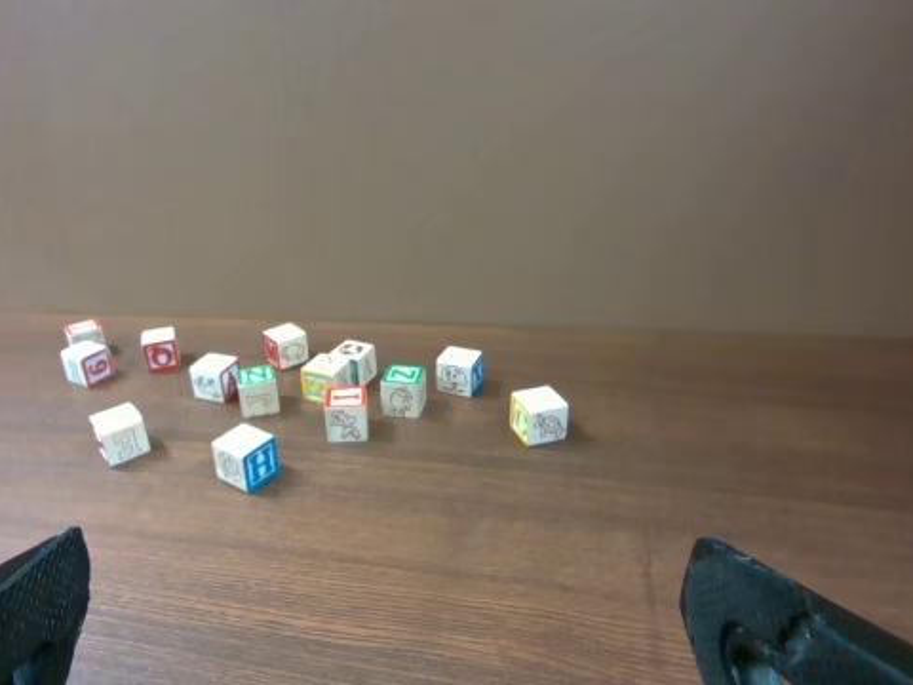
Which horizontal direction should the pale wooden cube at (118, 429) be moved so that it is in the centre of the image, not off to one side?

right

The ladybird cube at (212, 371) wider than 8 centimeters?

nope

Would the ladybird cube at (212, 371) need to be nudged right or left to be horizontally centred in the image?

right

